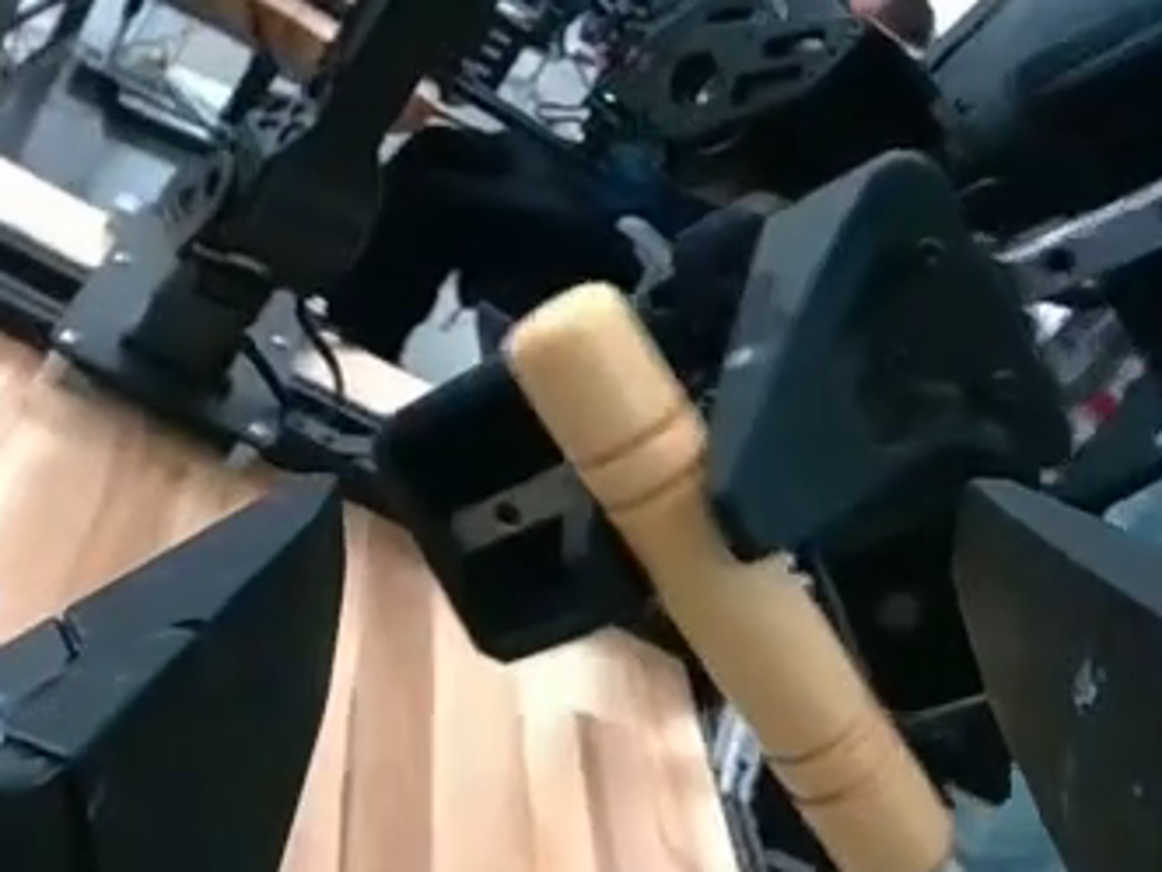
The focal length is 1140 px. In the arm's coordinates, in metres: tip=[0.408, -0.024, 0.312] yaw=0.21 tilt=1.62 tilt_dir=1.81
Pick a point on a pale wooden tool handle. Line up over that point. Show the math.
Pale wooden tool handle: pixel (610, 400)
Where the gripper would land: below the picture
Error right in the picture ≈ -0.001 m
Error up in the picture ≈ 0.045 m
Picture right, in the arm's axes = (cos(yaw), sin(yaw)) = (cos(0.21), sin(0.21)) = (0.978, 0.208)
Picture up, in the arm's axes = (-sin(yaw), cos(yaw)) = (-0.208, 0.978)
Move = error right · picture right + error up · picture up = -0.001 · (0.978, 0.208) + 0.045 · (-0.208, 0.978) = (-0.010, 0.044) m
Target = tip + move = (0.408, -0.024) + (-0.010, 0.044) = (0.398, 0.020) m
Distance to move = √((-0.010)² + 0.044²) = 0.045 m
Lined up before the move (within 0.02 m)? 0.045 ≥ 0.02, so no
